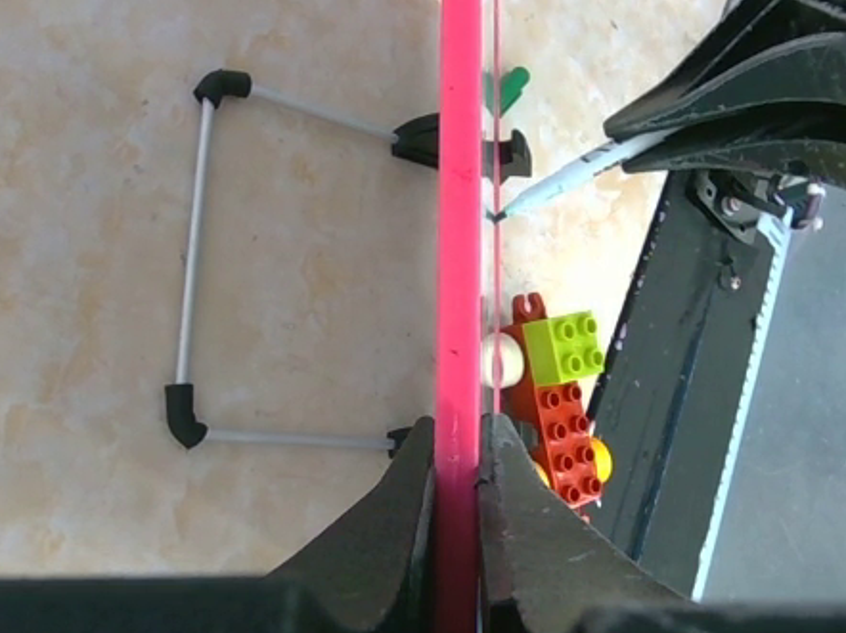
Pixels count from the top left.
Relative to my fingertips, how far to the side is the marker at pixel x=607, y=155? Right 0.058 meters.
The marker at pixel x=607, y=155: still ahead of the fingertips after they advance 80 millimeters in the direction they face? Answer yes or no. Yes.
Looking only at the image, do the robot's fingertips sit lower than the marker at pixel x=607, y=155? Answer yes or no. Yes.
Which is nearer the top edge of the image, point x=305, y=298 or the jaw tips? Point x=305, y=298.
